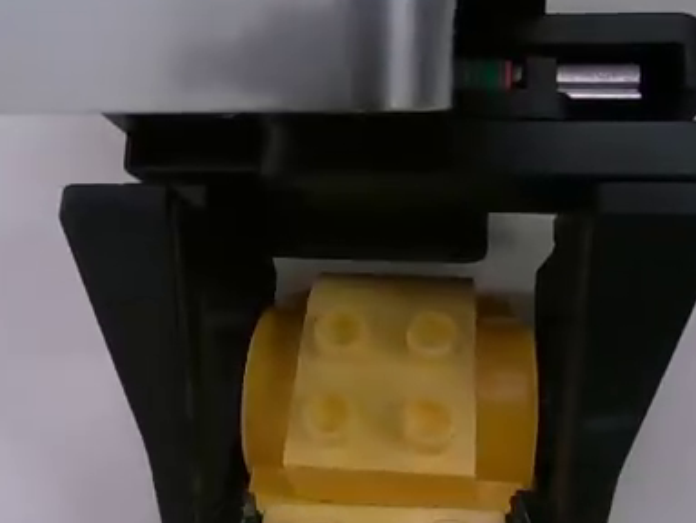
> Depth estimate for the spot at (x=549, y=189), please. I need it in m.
0.104 m
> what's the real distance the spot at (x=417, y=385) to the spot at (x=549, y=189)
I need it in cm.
3.5 cm
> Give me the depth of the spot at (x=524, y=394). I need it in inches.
4.4 in
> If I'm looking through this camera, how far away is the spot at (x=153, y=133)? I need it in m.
0.114 m
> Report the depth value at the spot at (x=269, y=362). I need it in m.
0.120 m
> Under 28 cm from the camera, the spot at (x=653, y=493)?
yes
